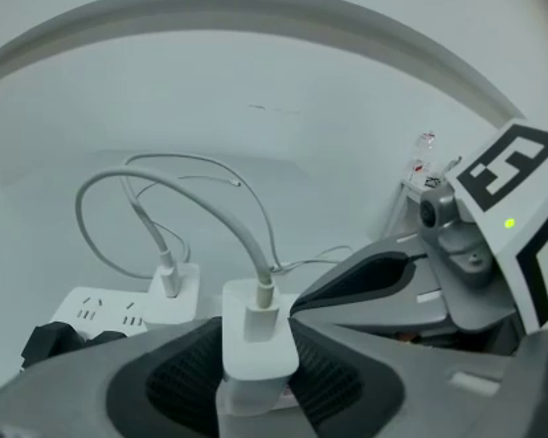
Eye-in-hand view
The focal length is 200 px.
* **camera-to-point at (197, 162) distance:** 70cm
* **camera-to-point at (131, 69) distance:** 71cm
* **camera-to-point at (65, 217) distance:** 26cm
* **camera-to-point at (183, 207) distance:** 37cm
